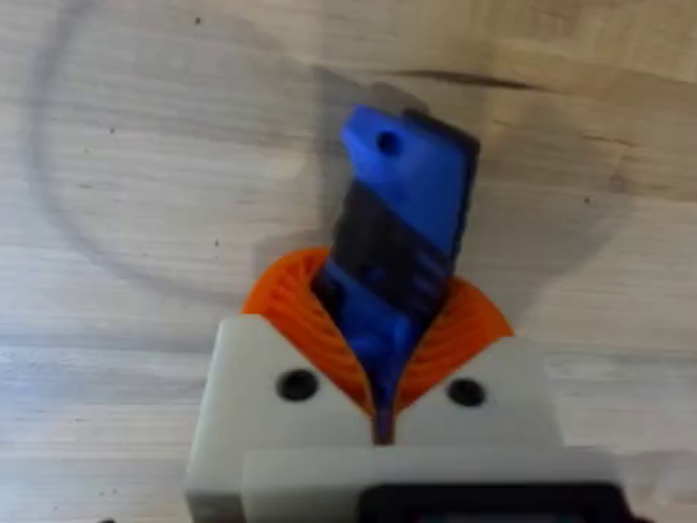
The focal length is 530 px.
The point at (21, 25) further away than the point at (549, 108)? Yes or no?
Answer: No
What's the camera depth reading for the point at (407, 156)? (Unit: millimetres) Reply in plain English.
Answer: 166 mm, roughly.
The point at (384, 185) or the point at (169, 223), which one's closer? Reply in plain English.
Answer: The point at (384, 185) is nearer.
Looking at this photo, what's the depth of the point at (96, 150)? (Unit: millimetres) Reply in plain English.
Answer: I'd say 181 mm.
